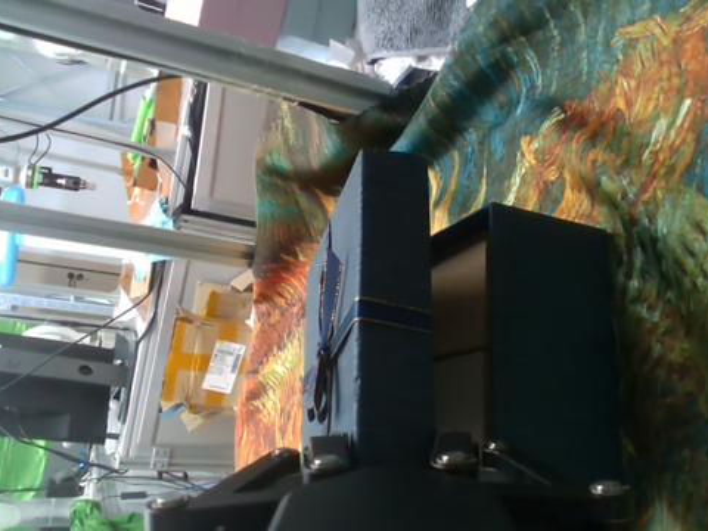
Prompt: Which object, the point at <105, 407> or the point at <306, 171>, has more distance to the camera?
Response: The point at <105, 407>.

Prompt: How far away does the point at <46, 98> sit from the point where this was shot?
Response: 14.4 ft.

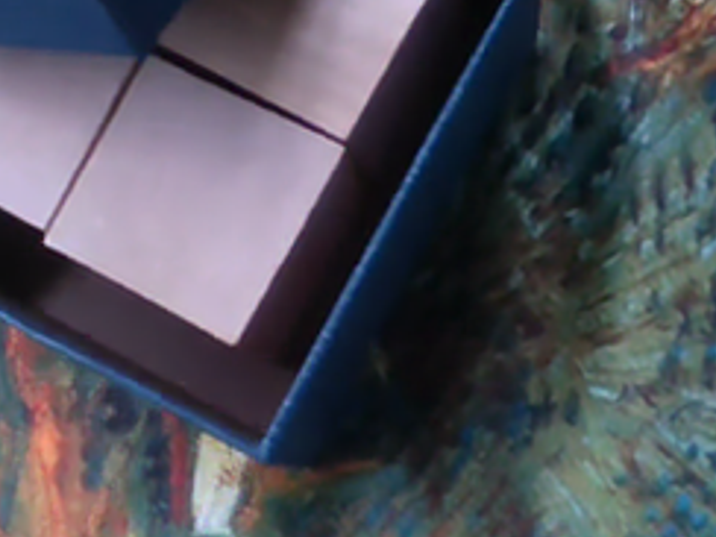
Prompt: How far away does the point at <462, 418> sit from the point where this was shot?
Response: 1.3 ft.

